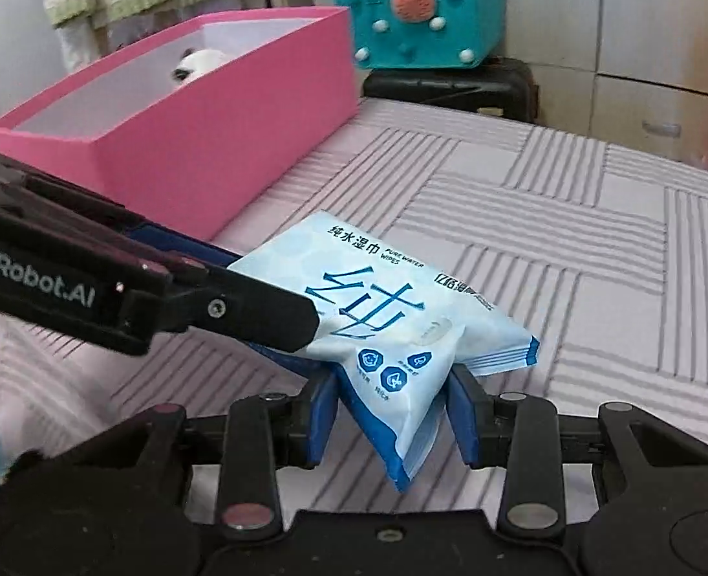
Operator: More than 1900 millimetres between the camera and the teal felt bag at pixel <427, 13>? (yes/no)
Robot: no
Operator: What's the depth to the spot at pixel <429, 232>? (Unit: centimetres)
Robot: approximately 33.1 centimetres
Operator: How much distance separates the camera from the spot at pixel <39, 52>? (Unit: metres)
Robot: approximately 1.308 metres
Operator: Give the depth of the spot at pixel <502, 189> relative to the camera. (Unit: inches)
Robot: approximately 14.2 inches
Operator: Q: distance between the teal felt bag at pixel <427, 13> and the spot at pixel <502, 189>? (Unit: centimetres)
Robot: approximately 64.8 centimetres
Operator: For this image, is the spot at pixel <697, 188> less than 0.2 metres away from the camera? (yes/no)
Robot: no
